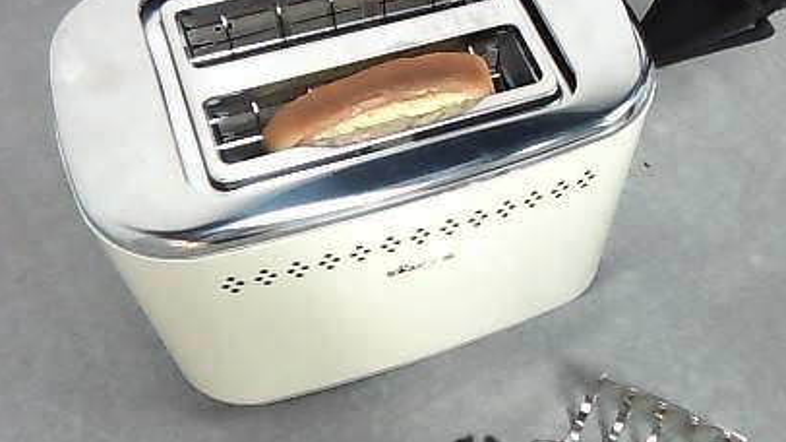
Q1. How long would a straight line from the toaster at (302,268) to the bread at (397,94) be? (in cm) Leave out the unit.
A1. 8.1

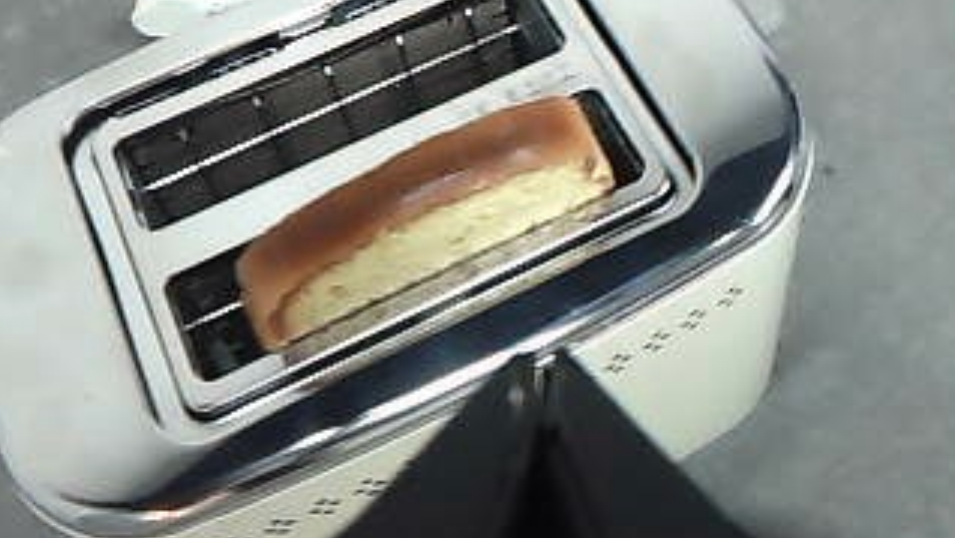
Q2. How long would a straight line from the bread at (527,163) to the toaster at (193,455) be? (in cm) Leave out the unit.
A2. 11.5

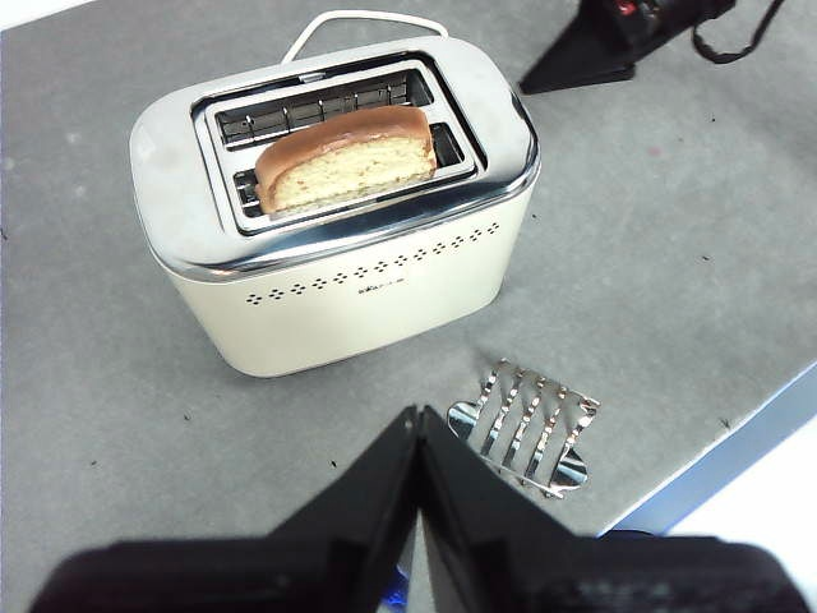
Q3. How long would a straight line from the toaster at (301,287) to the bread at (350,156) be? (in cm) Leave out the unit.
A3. 8.5

